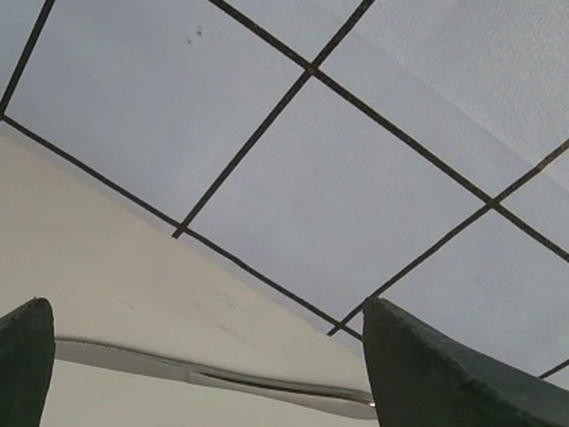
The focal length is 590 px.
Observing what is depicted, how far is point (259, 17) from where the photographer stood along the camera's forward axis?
188 mm

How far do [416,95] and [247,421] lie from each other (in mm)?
197

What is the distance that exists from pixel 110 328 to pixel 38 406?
0.505 ft

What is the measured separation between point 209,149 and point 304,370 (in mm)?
125

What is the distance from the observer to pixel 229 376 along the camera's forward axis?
0.287 m

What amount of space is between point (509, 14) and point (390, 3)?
0.113ft

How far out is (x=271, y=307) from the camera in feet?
0.852

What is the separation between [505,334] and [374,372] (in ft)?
0.450

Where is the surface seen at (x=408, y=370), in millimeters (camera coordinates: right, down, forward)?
(24, 31, 117)

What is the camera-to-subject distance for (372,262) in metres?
0.241

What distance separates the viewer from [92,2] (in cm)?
18.8

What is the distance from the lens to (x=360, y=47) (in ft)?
0.628

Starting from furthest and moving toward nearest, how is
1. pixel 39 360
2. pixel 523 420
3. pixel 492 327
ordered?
pixel 492 327 → pixel 39 360 → pixel 523 420

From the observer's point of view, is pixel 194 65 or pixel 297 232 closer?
pixel 194 65

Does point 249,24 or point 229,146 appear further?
point 229,146

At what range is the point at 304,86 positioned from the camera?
200 mm

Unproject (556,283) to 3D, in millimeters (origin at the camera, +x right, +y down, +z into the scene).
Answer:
(105, 28, 239)

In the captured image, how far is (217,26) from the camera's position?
7.48 inches

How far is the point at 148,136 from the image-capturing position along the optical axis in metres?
0.215

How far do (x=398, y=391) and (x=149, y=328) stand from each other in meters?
0.176

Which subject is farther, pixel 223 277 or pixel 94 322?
pixel 94 322

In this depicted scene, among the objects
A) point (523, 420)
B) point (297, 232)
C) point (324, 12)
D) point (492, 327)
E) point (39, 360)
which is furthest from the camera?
point (492, 327)

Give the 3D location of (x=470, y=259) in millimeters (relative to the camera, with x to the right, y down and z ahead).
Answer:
(71, 18, 236)
